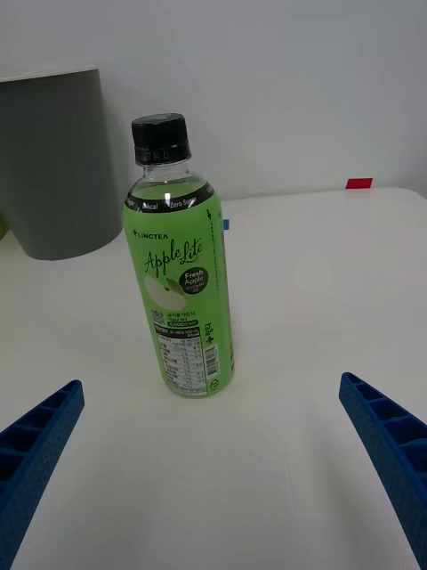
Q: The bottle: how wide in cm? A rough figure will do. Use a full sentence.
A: The bottle has a width of 6 centimeters.
